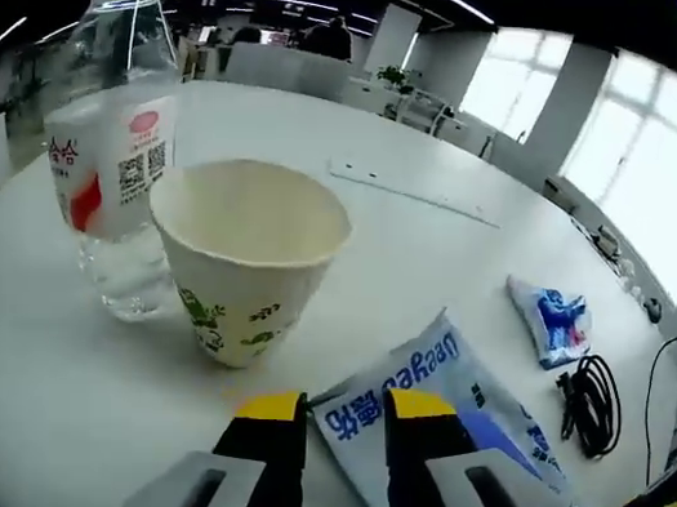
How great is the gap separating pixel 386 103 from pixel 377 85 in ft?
0.84

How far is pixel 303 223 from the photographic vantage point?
11.3 centimetres

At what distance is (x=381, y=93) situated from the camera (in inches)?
104.86

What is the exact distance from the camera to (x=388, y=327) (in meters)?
0.17

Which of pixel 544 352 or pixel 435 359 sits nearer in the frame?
pixel 435 359

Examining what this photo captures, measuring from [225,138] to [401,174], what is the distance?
264 mm

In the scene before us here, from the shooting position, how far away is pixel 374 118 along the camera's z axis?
2.444 feet

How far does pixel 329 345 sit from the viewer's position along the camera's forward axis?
0.15 metres

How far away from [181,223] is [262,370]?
0.08 m

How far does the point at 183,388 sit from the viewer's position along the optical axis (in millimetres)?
102

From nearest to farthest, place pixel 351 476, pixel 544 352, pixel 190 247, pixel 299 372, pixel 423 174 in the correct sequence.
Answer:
1. pixel 190 247
2. pixel 351 476
3. pixel 299 372
4. pixel 544 352
5. pixel 423 174

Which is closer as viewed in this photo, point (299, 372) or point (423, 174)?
point (299, 372)

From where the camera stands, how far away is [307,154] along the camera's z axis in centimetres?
35.1

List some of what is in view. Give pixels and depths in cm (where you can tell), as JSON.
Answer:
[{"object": "white table", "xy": [40, 378]}, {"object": "paper cup", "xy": [248, 249], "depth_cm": 11.8}, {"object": "small blue packet", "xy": [548, 321], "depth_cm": 20.4}, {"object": "coiled black cable", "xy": [588, 404]}, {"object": "white power strip", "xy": [409, 191], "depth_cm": 35.7}, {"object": "clear water bottle", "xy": [105, 146]}]

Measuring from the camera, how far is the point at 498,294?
24.1cm

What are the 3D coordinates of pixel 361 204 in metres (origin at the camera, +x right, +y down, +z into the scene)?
(0.024, -0.052, 0.285)

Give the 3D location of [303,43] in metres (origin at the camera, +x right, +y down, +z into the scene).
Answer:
(-0.335, -1.965, 1.969)

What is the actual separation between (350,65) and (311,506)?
3.584 ft
